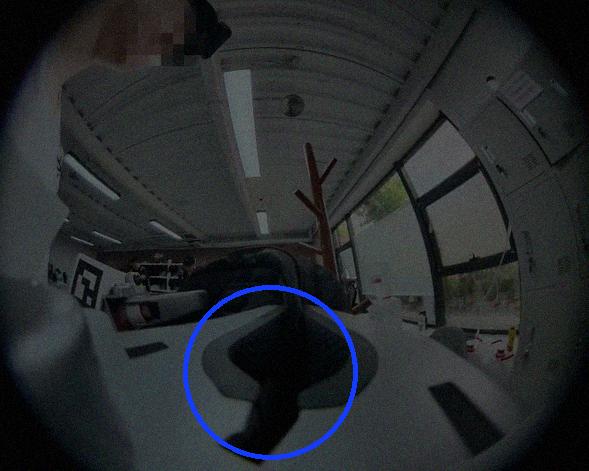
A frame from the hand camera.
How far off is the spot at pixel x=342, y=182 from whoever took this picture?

2.60 m

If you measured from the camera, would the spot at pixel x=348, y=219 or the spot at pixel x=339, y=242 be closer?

the spot at pixel x=348, y=219

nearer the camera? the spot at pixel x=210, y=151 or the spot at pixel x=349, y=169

the spot at pixel x=210, y=151

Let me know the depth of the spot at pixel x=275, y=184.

2.50 m

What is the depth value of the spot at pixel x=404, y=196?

1.73 m

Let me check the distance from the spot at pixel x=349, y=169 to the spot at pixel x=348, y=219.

1.34 m

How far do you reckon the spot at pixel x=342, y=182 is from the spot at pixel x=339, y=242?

1.96 m

